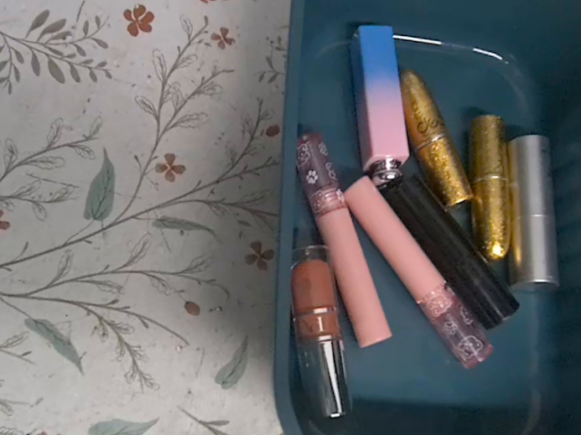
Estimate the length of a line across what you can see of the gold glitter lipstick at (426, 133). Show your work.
Actual span: about 7.1 cm
Opposite edges: (400, 75), (458, 203)
Apparent span = sqrt((458 - 400)^2 + (203 - 75)^2) = 141 px
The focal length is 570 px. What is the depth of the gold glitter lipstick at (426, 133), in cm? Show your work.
Depth = focal length * actual span / apparent span = 570 * 7.1 / 141 = 28.7 cm
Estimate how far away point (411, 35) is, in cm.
31.6
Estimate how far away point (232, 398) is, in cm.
27.1
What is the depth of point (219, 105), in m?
0.300
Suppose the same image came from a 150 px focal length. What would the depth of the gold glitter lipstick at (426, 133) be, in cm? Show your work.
Depth = focal length * actual span / apparent span = 150 * 7.1 / 141 = 7.6 cm
